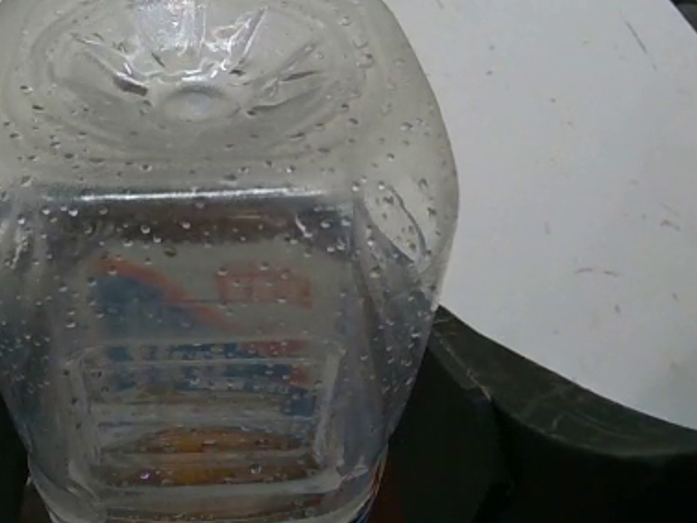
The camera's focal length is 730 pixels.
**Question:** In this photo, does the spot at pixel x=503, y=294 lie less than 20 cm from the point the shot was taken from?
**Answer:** no

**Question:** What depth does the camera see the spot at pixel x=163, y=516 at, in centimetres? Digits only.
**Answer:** 10.6

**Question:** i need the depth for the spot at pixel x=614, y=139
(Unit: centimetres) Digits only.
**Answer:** 58.5

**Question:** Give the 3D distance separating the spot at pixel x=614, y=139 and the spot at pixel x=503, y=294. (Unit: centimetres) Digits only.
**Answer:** 16.2

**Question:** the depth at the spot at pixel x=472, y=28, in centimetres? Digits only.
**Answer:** 56.5

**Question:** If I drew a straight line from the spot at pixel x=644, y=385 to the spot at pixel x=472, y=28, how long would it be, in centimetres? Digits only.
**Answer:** 28.8

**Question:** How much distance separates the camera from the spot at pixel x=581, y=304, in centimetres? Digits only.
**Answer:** 54.7

